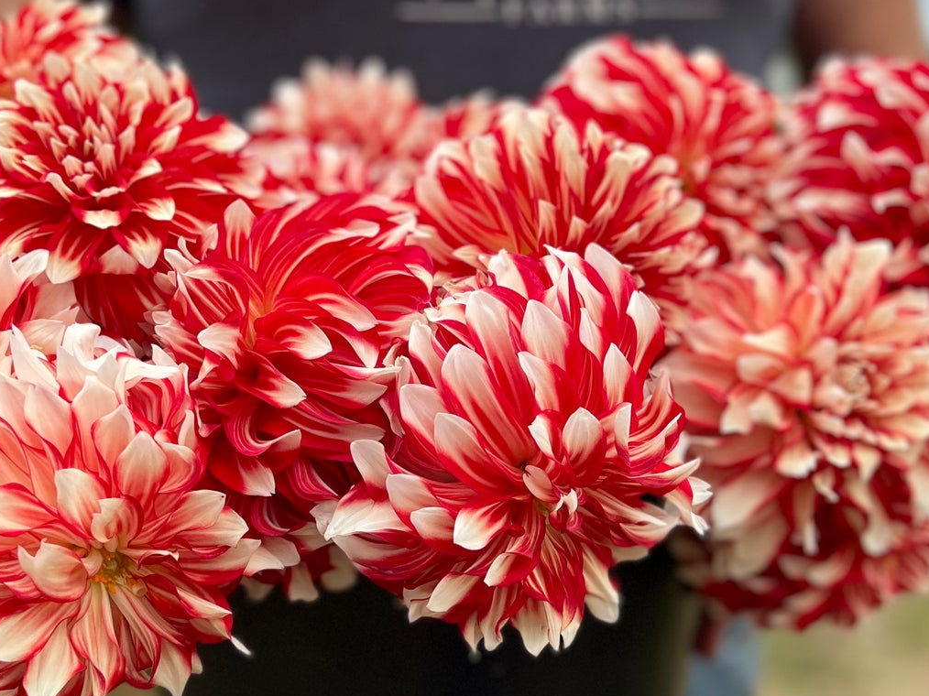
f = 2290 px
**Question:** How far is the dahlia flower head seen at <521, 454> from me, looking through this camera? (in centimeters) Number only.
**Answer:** 83.2

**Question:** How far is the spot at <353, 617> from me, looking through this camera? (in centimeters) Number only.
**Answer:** 96.6

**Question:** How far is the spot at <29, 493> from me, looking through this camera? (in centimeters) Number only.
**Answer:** 80.5

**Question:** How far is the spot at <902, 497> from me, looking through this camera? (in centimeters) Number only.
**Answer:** 95.8

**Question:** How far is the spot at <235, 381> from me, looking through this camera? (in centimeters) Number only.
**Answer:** 85.8

